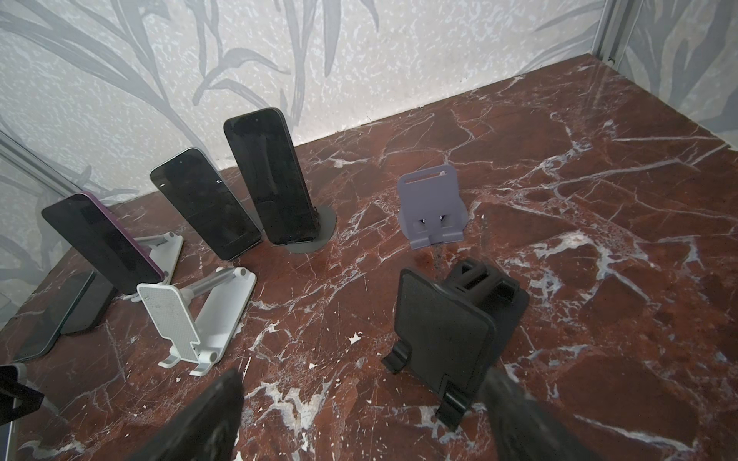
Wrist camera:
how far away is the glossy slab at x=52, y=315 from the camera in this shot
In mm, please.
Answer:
roughly 447mm
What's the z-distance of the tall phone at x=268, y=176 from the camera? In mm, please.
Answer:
roughly 296mm
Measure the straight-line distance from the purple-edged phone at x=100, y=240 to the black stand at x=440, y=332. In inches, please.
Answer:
roughly 17.8in
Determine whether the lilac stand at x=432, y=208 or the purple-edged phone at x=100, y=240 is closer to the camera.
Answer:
the lilac stand
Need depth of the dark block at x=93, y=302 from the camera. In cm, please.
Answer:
roughly 43.3cm
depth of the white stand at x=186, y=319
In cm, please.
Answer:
roughly 26.6cm
